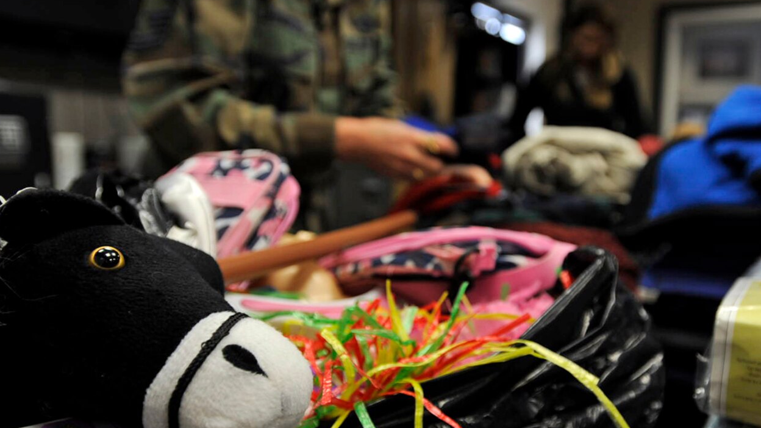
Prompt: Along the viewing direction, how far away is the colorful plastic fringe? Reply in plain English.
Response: The estimated depth of the colorful plastic fringe from the camera is 68.8cm.

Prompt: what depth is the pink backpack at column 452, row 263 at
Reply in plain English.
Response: Seen from the camera, the pink backpack at column 452, row 263 lies at a depth of 89.9cm.

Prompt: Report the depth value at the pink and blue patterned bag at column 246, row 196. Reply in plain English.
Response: The estimated depth of the pink and blue patterned bag at column 246, row 196 from the camera is 95.8cm.

